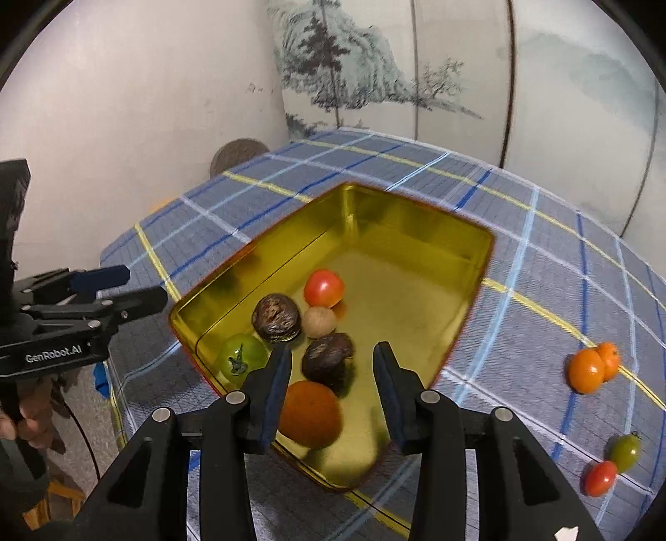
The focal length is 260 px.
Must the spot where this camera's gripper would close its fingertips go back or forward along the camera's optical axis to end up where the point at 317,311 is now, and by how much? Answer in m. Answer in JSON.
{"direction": "forward", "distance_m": 0.059}

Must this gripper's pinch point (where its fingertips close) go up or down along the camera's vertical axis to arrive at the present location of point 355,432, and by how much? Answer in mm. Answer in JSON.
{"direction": "down", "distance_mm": 61}

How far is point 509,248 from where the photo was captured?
0.814 ft

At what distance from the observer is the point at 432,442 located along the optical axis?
0.179 ft

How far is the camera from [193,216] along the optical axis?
367 millimetres

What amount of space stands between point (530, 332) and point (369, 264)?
17.1 cm

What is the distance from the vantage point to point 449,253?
245 millimetres

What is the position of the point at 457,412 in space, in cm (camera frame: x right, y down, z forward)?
(3.9, 4.0, 6.5)

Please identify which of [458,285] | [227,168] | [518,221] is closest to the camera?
[458,285]

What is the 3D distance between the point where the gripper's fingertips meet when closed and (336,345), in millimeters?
29

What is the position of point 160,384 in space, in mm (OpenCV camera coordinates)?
(-149, 89, 174)

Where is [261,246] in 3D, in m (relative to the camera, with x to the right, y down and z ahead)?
(-0.063, -0.032, 0.221)

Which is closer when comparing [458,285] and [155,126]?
[458,285]

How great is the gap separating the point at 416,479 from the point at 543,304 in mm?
202

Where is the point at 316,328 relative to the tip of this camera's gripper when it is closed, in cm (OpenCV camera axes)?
(-1.2, -0.4, 5.3)

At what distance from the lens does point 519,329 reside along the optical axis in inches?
7.03

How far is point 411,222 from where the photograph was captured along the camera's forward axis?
0.26 metres

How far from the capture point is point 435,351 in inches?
7.03

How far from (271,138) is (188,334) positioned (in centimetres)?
177.3

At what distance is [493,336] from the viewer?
179 millimetres

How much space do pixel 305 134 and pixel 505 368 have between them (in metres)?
1.72

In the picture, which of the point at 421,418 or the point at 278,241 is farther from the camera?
the point at 278,241

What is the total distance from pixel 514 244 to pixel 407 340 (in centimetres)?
19.9

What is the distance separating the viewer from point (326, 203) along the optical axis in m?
0.26

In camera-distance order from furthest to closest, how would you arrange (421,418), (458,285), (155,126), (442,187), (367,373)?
(155,126), (442,187), (458,285), (367,373), (421,418)

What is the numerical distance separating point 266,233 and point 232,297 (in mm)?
65
